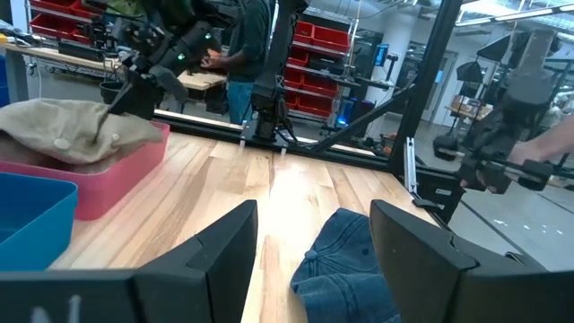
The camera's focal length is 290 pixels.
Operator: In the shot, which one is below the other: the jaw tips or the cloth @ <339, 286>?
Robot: the cloth @ <339, 286>
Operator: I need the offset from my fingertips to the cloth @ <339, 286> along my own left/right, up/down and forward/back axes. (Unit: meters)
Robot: 0.040 m right, 0.161 m down, 0.138 m forward
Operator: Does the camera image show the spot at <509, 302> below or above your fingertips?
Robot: below
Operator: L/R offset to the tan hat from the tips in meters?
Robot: 0.311 m left
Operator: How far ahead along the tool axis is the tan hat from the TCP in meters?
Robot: 0.286 m
